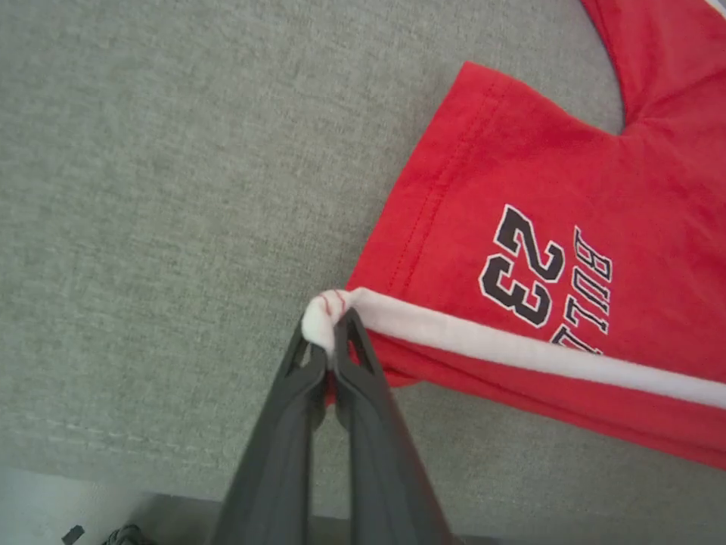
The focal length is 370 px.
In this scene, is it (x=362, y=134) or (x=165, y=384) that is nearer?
(x=165, y=384)

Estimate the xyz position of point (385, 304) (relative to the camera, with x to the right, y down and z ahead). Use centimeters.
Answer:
(0.6, 1.0, 11.4)

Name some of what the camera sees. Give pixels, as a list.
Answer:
- white band (541, 359)

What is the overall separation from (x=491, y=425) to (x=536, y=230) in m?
0.08

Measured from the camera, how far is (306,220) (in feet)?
0.42

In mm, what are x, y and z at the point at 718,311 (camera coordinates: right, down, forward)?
(174, 19, 185)

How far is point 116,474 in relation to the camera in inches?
4.37

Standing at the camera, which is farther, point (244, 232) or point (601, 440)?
point (601, 440)

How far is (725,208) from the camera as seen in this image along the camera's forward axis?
19.2 cm

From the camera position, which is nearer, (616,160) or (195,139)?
(195,139)

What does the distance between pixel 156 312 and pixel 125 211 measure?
0.110 feet

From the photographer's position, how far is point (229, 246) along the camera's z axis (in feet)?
0.40

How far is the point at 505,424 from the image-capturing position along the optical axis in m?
0.15

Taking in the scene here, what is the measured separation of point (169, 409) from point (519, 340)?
0.12 m

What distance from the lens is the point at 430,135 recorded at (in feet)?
0.46

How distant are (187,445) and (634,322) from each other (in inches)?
7.17

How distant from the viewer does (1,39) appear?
105 millimetres

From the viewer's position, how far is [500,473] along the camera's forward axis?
0.15 metres
